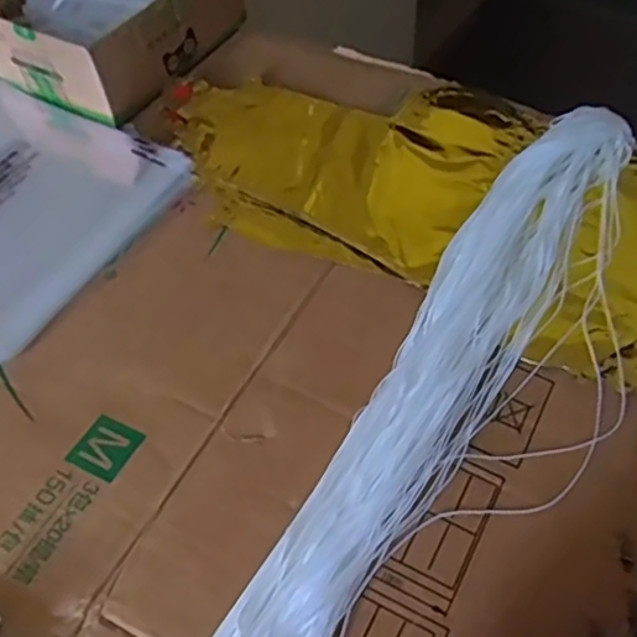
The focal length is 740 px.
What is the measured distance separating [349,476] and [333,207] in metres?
0.21

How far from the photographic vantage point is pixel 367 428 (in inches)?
16.22

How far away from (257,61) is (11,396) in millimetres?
387

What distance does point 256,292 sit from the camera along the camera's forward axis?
495mm

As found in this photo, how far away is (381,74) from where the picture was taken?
2.160 ft

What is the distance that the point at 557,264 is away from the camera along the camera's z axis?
497 millimetres

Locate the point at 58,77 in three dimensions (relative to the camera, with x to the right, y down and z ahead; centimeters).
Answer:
(-20.1, -18.8, 59.7)

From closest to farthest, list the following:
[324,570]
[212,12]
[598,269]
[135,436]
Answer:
1. [324,570]
2. [135,436]
3. [598,269]
4. [212,12]

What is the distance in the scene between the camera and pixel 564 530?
1.309 ft

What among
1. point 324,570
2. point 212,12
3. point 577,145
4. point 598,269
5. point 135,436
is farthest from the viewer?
point 212,12

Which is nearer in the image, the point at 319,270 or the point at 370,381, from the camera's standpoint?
the point at 370,381

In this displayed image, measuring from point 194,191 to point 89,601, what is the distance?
29.7 cm

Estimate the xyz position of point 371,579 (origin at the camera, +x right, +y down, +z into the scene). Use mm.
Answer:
(28, 137, 385)

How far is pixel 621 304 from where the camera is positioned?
483mm

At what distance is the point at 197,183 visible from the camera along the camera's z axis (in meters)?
0.56

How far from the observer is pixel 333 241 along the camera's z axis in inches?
20.44

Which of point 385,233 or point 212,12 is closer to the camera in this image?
point 385,233

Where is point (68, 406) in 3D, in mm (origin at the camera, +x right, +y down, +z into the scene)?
(-149, 53, 454)

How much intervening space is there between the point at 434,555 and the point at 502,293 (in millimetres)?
178

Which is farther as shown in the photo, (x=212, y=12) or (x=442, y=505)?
(x=212, y=12)

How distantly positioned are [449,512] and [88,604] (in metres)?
0.19

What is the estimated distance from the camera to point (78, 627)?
37.4cm

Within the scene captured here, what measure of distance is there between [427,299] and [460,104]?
0.22 metres
